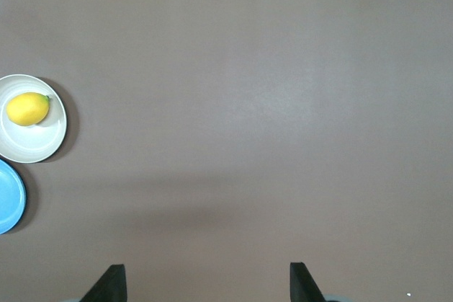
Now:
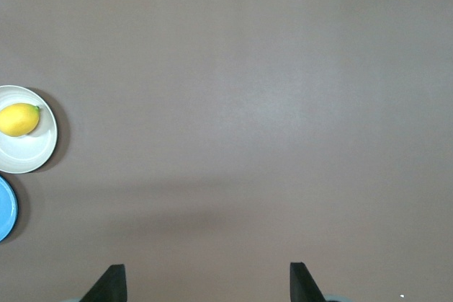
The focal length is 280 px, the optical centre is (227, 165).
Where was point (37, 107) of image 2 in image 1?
[47, 97]
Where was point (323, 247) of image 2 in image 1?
[330, 244]
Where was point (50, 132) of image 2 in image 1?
[59, 122]
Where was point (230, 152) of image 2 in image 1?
[240, 146]
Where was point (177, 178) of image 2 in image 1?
[186, 171]
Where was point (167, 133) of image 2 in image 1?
[177, 126]
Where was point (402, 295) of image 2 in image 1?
[408, 294]
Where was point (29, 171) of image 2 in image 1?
[38, 161]
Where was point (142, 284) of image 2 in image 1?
[148, 276]
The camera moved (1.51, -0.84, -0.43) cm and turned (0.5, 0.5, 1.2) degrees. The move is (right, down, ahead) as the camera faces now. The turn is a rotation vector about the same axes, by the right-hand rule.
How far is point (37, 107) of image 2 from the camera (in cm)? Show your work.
In image 1: (47, 97)
Lens distortion: small
Without the rotation = (47, 97) rotated by (-0.5, -0.5, -1.2) degrees = (43, 103)
Parallax in x = 43 - 37 = 6 px, too small to triangulate
Depth by eye ≈ 62.5 cm
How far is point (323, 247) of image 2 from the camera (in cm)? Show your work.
In image 1: (330, 244)
Lens distortion: small
Without the rotation = (330, 244) rotated by (-0.5, -0.5, -1.2) degrees = (329, 244)
Parallax in x = 329 - 323 = 6 px, too small to triangulate
Depth by eye ≈ 66.0 cm
